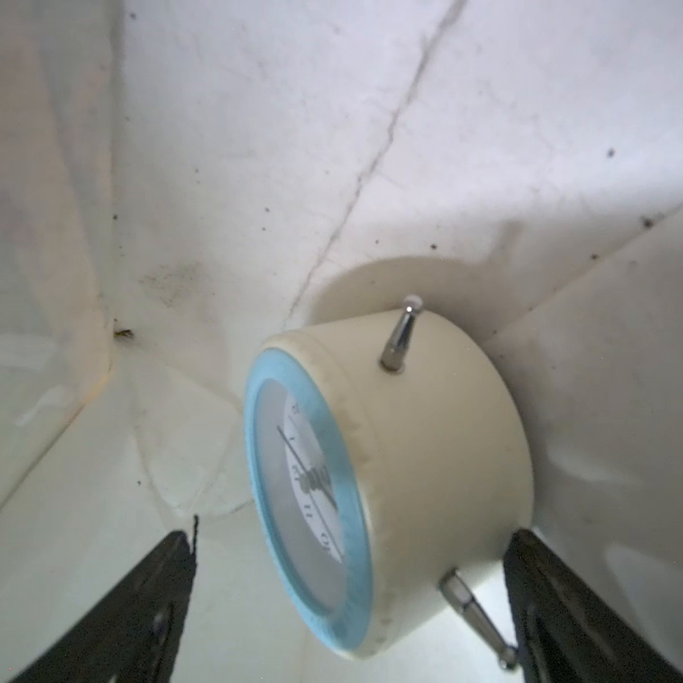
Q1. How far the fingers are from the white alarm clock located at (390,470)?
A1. roughly 2.9 cm

